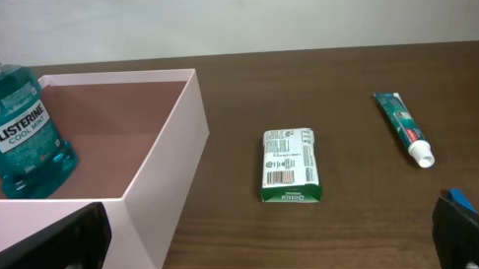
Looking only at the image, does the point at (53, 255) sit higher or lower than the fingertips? lower
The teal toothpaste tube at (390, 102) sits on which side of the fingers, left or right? right
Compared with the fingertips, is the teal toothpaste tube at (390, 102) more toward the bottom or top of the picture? top
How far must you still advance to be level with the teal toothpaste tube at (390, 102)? 30.3 cm
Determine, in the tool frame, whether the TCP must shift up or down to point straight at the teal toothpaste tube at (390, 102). down
